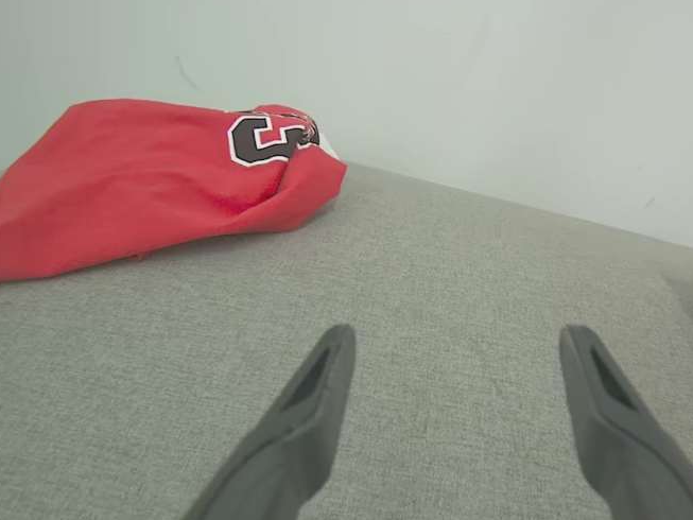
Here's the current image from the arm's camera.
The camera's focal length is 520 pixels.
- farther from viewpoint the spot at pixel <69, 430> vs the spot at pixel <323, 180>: The spot at pixel <323, 180>
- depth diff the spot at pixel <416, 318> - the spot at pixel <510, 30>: -25.7 cm
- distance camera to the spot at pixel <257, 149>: 34.6 cm
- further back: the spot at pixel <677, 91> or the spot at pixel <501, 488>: The spot at pixel <677, 91>
